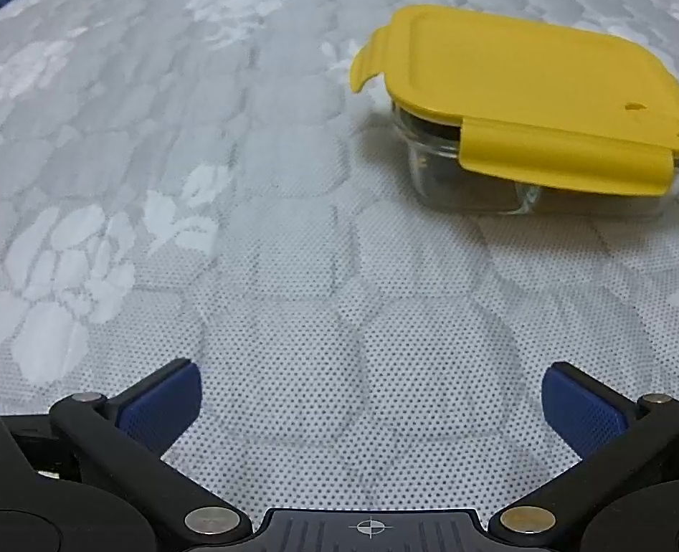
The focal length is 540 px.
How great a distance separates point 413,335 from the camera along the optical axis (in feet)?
0.806

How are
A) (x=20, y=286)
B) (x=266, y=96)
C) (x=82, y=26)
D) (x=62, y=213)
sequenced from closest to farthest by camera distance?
1. (x=20, y=286)
2. (x=62, y=213)
3. (x=266, y=96)
4. (x=82, y=26)

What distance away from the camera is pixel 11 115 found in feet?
1.272

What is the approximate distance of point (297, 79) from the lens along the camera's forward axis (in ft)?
1.312

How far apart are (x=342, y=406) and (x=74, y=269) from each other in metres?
0.166

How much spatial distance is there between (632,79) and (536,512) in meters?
0.316

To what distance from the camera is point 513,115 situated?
24.6cm

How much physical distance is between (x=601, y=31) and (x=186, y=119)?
16.87 inches

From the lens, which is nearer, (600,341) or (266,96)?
(600,341)

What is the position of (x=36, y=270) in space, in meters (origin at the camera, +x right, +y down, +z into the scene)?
(-0.173, 0.000, 0.272)

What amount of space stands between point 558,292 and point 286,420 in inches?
5.88

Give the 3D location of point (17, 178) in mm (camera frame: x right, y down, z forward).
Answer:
(-230, -64, 328)

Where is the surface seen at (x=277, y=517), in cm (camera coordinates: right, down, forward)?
(-0.8, 3.1, 6.4)

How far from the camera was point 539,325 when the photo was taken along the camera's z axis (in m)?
0.247

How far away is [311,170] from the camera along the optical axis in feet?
1.064

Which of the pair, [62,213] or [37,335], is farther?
[62,213]

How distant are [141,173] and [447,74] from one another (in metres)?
0.200

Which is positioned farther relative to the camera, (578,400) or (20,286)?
(20,286)

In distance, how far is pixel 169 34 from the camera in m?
0.470

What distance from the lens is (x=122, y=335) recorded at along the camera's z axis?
0.804 ft

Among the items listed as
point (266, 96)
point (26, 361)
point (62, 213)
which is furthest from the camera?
point (266, 96)

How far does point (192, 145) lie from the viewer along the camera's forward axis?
0.345 m

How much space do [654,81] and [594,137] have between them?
0.107 m
